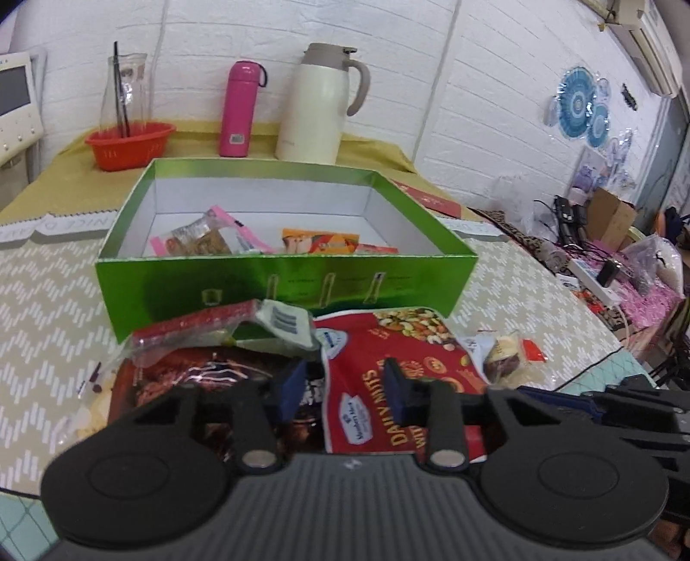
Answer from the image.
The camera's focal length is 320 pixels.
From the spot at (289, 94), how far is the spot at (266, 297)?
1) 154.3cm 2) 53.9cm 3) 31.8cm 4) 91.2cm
2
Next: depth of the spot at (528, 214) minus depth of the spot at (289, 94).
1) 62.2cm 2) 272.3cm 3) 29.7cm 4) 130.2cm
3
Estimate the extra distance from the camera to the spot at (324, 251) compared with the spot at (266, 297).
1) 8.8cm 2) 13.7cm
1
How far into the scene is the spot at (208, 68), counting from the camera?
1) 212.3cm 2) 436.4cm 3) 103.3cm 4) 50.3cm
4
